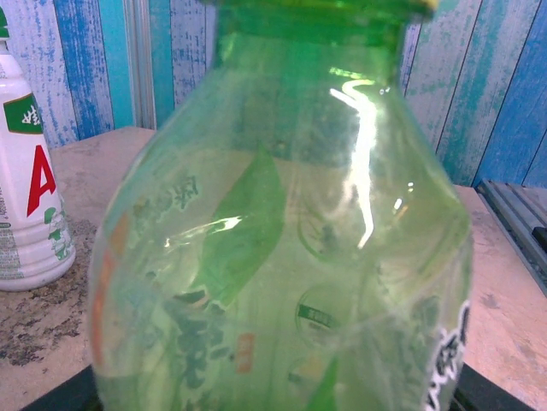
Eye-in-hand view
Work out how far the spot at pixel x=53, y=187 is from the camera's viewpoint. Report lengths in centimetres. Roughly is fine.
Roughly 26 cm
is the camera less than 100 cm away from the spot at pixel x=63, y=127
Yes
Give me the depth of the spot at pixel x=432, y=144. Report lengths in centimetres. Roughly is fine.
Roughly 63 cm
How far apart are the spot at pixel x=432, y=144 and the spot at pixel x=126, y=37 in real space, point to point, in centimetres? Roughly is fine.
Roughly 66 cm
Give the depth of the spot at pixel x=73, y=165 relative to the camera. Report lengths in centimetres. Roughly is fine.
Roughly 50 cm
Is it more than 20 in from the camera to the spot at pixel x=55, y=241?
No
